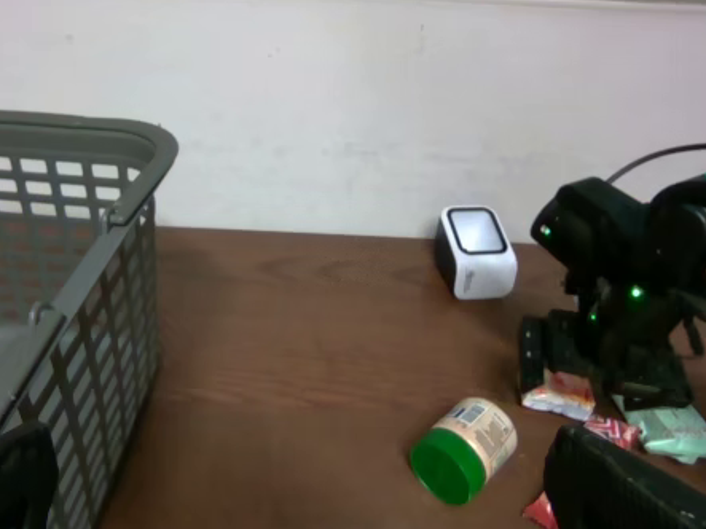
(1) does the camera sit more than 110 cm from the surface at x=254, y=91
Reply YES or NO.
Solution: NO
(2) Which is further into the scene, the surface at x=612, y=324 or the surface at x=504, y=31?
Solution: the surface at x=504, y=31
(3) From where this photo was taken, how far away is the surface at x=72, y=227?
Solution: approximately 49.0 cm
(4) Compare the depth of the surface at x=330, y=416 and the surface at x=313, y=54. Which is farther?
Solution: the surface at x=313, y=54
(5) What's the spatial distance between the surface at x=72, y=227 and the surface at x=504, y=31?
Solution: approximately 57.1 cm
